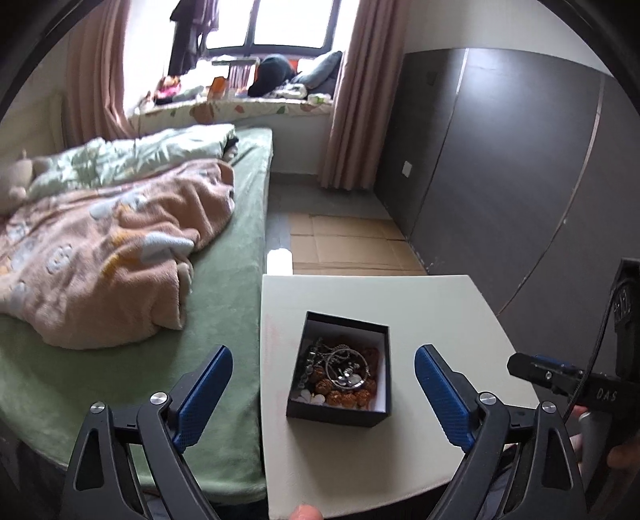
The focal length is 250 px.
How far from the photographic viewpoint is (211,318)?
33.0 cm

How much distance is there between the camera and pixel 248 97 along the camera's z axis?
54.77 inches

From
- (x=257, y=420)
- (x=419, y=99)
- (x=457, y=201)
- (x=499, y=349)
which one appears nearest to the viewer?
(x=257, y=420)

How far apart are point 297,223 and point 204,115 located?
104.8cm

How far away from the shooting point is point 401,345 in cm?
34.5

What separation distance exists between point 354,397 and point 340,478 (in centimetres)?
9.8

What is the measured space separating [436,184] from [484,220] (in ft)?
1.273

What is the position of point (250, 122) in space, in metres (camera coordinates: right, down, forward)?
(-0.488, -1.068, 1.392)

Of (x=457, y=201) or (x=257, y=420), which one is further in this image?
(x=457, y=201)

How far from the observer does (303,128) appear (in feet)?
4.907

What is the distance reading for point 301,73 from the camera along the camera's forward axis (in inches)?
59.70

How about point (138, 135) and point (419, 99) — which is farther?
point (138, 135)

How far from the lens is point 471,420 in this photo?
0.061m

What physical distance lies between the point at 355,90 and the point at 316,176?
731 mm

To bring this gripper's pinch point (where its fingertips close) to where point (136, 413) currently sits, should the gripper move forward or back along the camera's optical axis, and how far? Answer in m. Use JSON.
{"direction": "back", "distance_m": 0.074}

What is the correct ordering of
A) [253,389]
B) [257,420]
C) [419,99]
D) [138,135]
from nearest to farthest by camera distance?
[257,420]
[253,389]
[419,99]
[138,135]

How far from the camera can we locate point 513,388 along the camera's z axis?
0.942 feet

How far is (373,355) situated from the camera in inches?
11.71

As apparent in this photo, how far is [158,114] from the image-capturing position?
1173 mm

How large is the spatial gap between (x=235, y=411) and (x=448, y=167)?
122.5cm

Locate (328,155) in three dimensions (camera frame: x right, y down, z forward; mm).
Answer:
(42, -824, 1516)

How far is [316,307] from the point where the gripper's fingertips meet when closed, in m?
0.248

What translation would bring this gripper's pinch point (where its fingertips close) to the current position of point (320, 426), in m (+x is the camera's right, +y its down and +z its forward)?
(-0.001, 0.133, 0.114)

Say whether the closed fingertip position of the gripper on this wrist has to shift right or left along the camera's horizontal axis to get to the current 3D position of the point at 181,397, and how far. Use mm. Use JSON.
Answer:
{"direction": "left", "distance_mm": 49}

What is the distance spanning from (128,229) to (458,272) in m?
1.137

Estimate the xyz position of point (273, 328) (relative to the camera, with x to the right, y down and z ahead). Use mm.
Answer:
(-68, 70, 335)

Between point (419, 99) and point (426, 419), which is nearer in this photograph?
point (426, 419)
